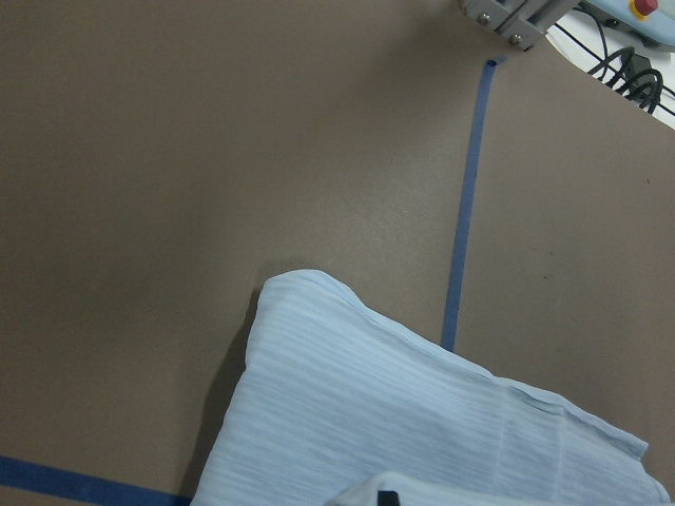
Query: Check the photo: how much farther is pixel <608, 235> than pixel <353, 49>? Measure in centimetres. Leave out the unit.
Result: 5.4
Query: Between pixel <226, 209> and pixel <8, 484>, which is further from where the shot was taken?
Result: pixel <226, 209>
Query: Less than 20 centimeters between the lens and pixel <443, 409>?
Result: no
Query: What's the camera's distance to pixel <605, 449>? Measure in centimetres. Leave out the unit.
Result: 32.0
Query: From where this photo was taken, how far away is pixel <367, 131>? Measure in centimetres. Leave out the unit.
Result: 31.7
